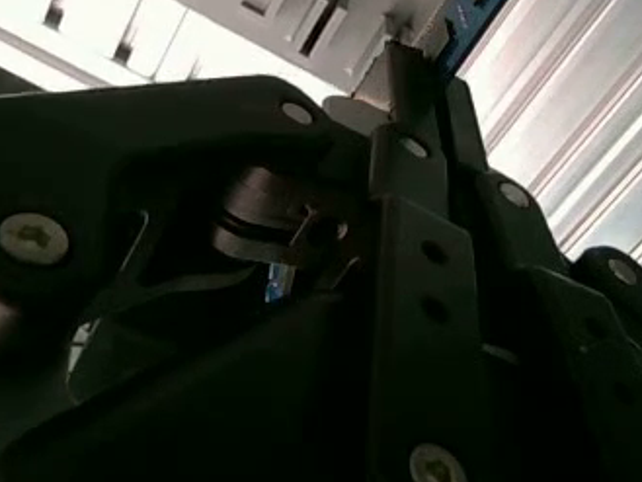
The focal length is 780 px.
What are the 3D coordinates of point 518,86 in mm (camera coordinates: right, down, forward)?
(105, -82, 402)

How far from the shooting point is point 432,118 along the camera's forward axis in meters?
0.140

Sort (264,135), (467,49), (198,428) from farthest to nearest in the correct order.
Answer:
1. (467,49)
2. (264,135)
3. (198,428)

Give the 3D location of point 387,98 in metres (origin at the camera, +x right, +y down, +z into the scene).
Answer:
(0.013, -0.027, 0.146)

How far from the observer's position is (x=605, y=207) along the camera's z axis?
442 millimetres

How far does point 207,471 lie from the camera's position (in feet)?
0.222

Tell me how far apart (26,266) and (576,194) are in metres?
0.404

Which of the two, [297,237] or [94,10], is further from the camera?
[94,10]

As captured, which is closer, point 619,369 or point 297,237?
point 619,369

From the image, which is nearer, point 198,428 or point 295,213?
point 198,428

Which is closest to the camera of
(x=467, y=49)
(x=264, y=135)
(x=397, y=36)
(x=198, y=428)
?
(x=198, y=428)

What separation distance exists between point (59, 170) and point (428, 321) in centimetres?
4.4

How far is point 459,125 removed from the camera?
144 millimetres

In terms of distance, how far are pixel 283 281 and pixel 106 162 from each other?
37mm

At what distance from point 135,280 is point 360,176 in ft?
0.125

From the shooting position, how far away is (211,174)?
107 millimetres

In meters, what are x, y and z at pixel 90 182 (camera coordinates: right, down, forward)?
(-0.026, -0.007, 0.087)

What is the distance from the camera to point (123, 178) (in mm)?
93

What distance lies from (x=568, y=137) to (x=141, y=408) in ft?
1.266

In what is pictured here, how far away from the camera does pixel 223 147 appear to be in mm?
105

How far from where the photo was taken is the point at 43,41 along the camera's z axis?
0.414 meters

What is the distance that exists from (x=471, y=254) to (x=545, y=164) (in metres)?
0.348

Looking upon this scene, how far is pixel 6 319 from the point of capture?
0.073 meters
